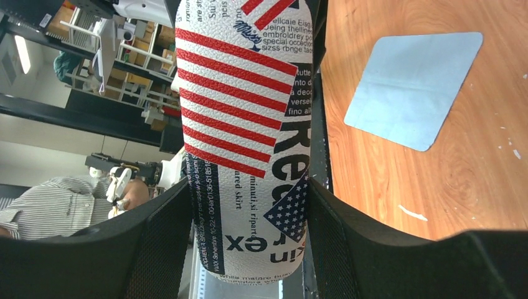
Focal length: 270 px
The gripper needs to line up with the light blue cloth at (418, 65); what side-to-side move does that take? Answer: Right: 19.7 cm.
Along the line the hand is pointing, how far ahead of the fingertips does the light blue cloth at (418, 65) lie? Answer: Approx. 20.6 cm.
